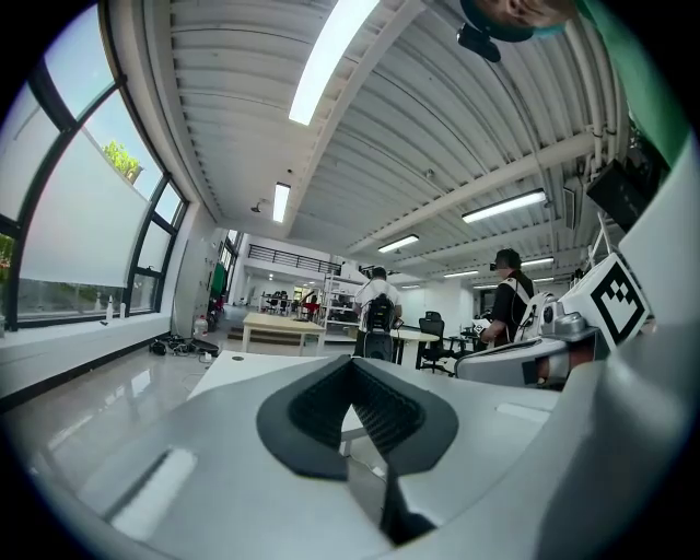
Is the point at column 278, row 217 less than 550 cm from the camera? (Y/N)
Y.
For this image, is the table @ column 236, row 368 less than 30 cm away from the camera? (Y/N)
N.
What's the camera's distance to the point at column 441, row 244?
379 cm.
